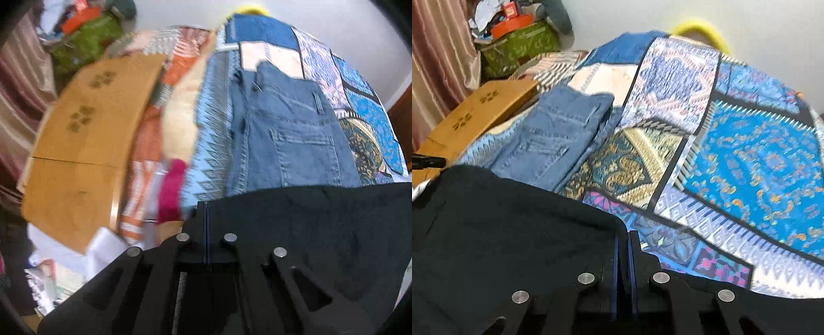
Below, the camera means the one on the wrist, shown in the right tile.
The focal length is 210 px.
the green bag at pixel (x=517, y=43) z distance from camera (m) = 1.073
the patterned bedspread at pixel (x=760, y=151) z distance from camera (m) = 0.263
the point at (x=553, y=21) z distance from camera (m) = 1.177
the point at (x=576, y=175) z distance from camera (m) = 0.260
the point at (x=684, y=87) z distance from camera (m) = 0.389
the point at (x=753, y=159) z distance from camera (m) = 0.252
